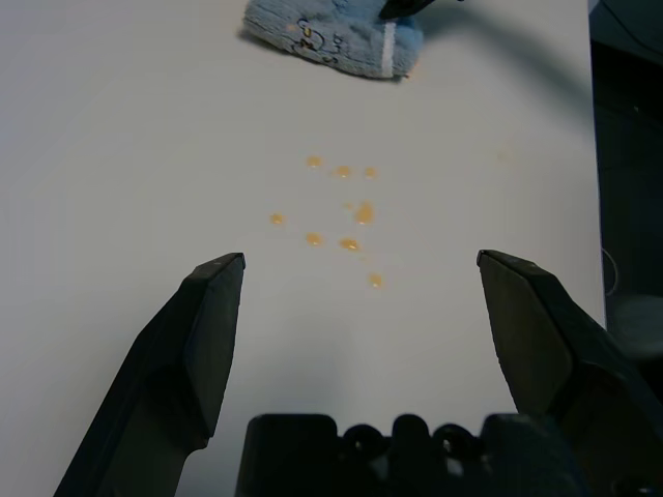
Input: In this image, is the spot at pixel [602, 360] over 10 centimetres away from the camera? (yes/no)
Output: no
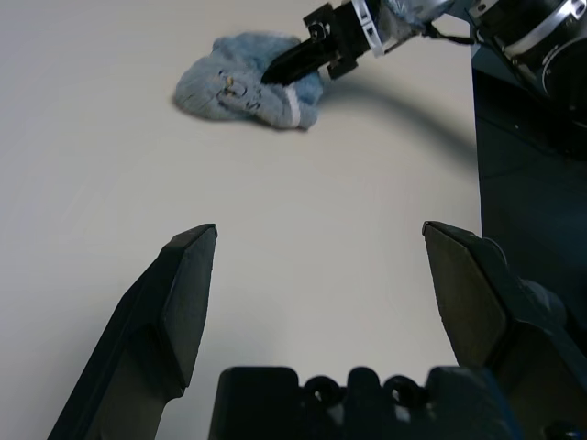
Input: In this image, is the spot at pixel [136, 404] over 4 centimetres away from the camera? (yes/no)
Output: yes
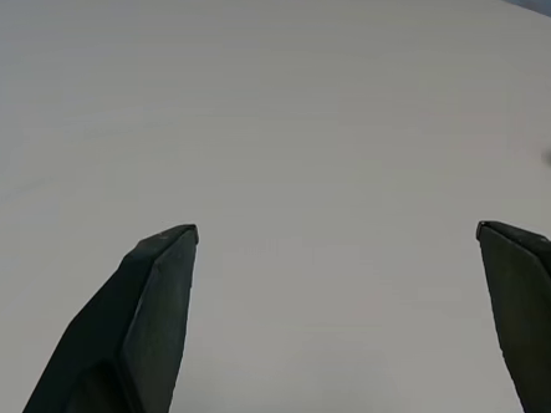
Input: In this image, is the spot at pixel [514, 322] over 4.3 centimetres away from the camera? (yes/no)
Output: yes
